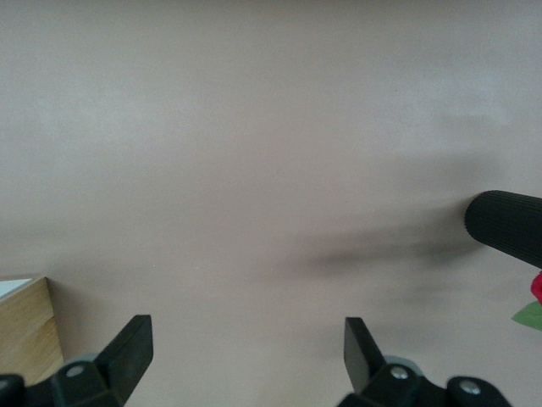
Measured in 3D, the distance from pixel (x=336, y=64) to pixel (x=346, y=393) is 24 in.
As the crow flies, pixel (x=82, y=232) to pixel (x=375, y=26) is 24 in.
In this image, the depth of pixel (x=82, y=232) is roughly 22 in.
From where the picture was taken, pixel (x=346, y=393) is about 25 in away.
In camera coordinates, pixel (x=375, y=26) has a depth of 20 in.
The estimated distance from pixel (x=352, y=297) to pixel (x=1, y=154) is 26 in.
